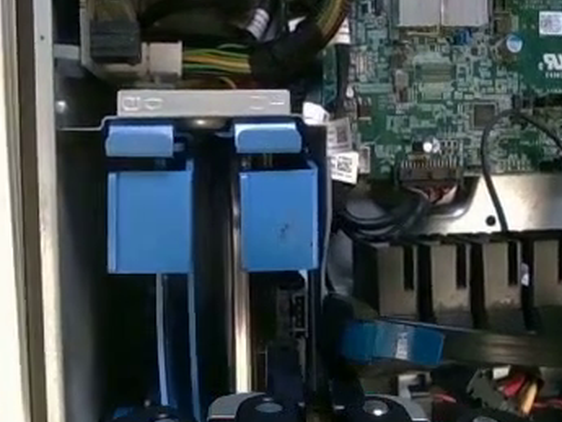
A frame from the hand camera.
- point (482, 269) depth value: 24.7cm
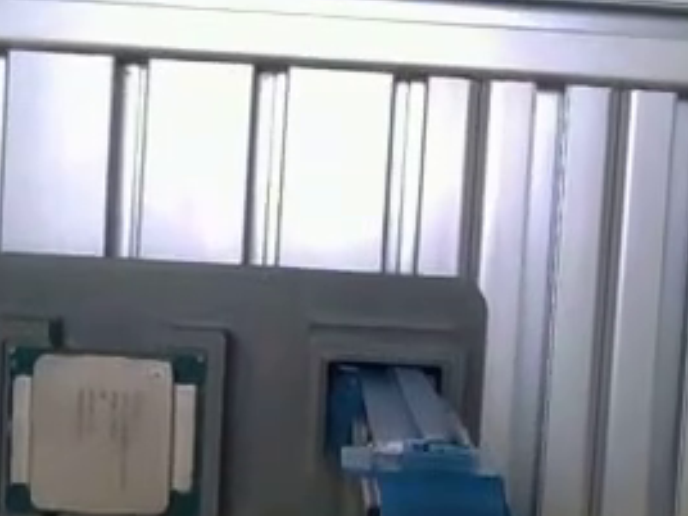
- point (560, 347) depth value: 28.5cm
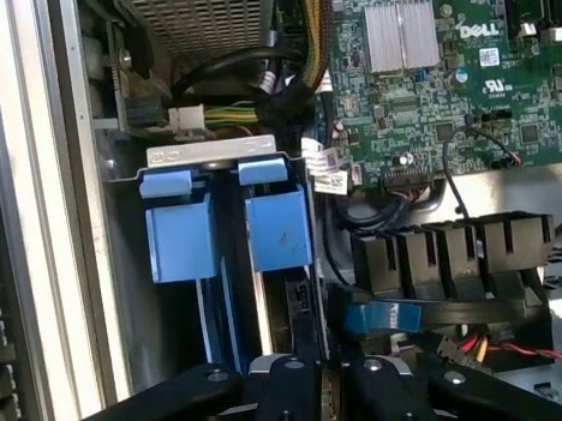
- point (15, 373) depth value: 30.8cm
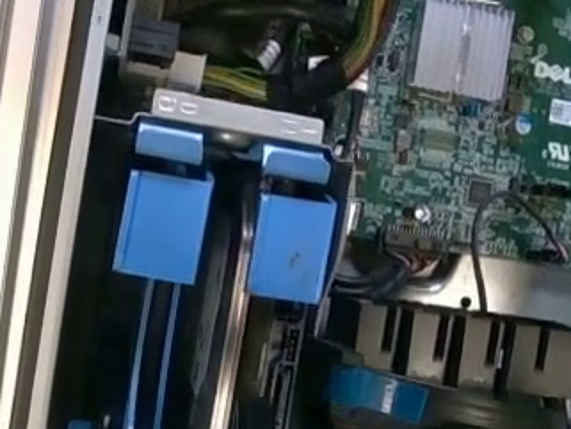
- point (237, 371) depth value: 19.0cm
